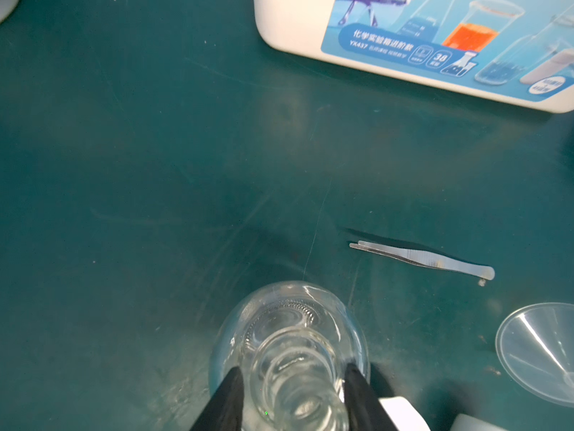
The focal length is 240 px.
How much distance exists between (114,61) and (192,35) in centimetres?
5.6

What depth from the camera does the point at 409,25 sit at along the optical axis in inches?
6.00

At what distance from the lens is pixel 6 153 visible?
0.518 feet

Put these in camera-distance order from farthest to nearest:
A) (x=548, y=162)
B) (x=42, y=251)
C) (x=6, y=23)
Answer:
(x=548, y=162) > (x=6, y=23) > (x=42, y=251)

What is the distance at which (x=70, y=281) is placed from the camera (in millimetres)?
147

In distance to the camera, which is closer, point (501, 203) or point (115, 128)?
point (115, 128)

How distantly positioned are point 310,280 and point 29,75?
0.223 meters

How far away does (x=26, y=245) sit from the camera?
0.148 metres

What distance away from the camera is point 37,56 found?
173 millimetres

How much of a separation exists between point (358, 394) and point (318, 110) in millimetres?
172

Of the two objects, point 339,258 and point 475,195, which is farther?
point 475,195

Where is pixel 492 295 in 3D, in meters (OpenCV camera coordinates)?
(0.158, 0.057, 0.177)

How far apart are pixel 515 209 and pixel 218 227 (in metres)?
0.234

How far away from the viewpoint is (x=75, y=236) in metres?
0.152

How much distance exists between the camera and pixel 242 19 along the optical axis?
197mm

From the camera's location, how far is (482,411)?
0.522 ft

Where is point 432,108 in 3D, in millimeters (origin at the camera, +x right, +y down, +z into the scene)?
(118, -80, 202)
